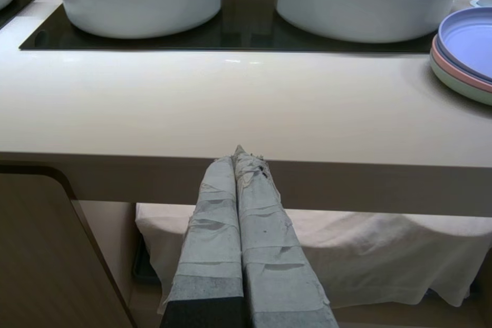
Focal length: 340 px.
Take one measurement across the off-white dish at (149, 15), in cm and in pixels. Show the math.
Actual size ~ 27.5 cm
Endpoints: (67, 15), (214, 15)
Size in pixels = 214 - 67 = 147 px
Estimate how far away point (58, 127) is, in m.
0.438
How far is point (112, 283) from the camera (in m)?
0.661
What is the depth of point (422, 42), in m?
0.583
